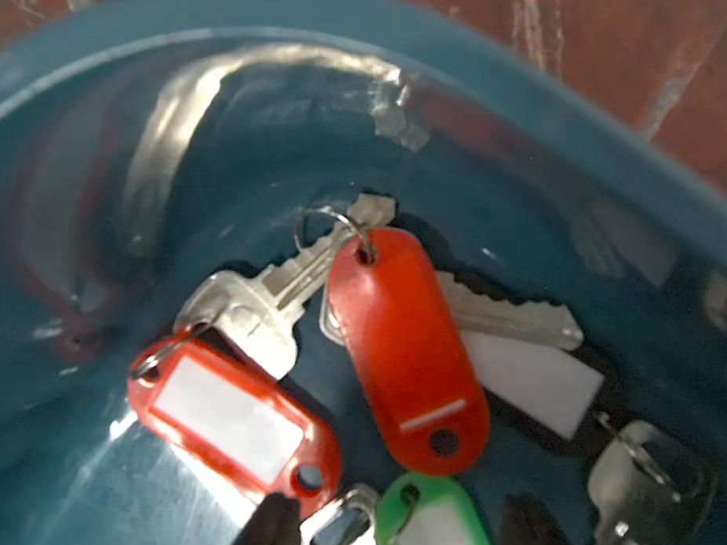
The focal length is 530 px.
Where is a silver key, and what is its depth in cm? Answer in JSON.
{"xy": [648, 489], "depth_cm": 10.8}
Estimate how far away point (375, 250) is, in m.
0.107
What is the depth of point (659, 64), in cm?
11.3
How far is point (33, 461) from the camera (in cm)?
10.8
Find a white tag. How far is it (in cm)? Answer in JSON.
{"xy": [202, 400], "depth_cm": 11.0}
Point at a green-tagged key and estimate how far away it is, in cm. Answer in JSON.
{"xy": [427, 528], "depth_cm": 11.0}
